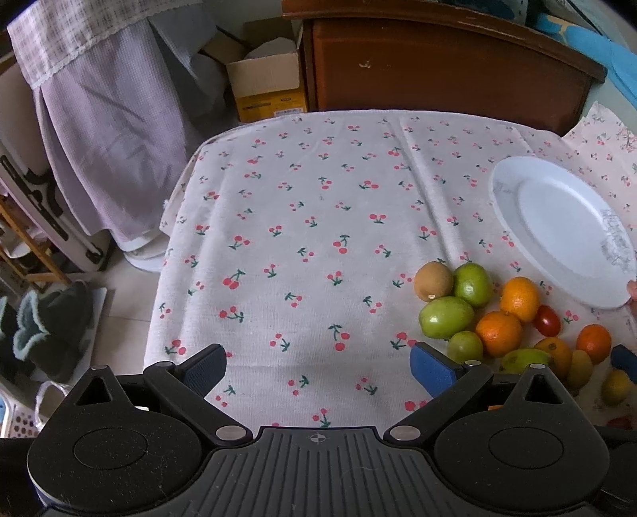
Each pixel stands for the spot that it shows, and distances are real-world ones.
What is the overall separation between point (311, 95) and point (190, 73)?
21.0 cm

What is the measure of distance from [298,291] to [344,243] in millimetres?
55

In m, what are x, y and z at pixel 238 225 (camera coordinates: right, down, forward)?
(-0.069, -0.043, 0.245)

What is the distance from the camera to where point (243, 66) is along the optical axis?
0.397 metres

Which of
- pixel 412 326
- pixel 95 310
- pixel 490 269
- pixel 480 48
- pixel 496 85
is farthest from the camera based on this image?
pixel 95 310

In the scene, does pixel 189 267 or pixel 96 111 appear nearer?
pixel 189 267

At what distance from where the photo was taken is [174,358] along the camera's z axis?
18.0cm

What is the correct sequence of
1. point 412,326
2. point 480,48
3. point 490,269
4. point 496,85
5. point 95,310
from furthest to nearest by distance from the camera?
point 95,310 > point 496,85 > point 480,48 > point 490,269 > point 412,326

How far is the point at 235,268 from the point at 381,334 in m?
0.119

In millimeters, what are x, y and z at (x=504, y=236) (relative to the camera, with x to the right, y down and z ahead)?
(165, -35, 227)

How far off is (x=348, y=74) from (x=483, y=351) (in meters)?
0.346

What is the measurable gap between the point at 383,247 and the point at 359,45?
0.859 feet

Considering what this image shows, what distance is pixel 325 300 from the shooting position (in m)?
0.203

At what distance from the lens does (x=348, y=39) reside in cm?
27.3

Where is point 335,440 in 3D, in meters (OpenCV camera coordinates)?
(0.003, 0.037, 0.058)

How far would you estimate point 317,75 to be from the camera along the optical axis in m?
0.321

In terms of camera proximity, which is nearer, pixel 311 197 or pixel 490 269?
pixel 490 269

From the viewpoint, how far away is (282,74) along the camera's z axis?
41.6 cm

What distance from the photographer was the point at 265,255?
22.8 centimetres

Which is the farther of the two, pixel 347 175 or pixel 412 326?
pixel 347 175

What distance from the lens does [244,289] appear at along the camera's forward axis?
211mm

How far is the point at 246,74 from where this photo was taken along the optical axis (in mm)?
409

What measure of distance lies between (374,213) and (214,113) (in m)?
0.393
